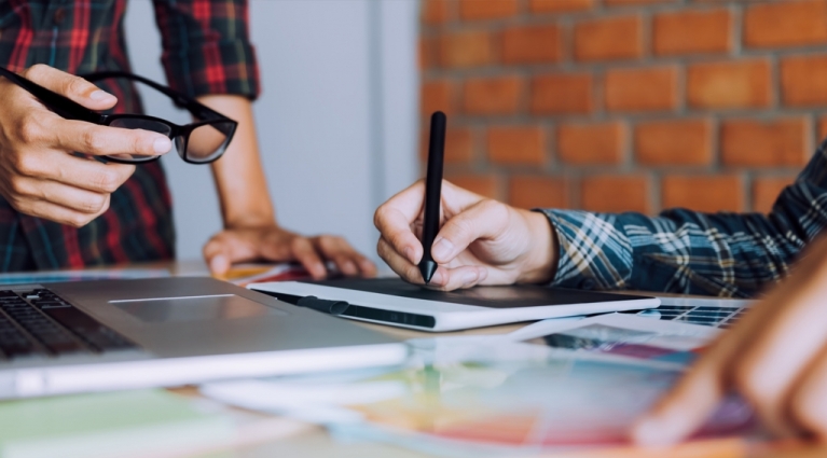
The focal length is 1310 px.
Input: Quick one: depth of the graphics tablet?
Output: approx. 102.1 cm
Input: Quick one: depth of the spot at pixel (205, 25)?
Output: approx. 164.5 cm
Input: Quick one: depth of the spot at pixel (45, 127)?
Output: approx. 111.7 cm
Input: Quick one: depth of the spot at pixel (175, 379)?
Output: approx. 82.4 cm
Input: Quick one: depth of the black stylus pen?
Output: approx. 116.7 cm
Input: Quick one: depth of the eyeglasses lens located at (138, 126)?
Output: approx. 114.2 cm
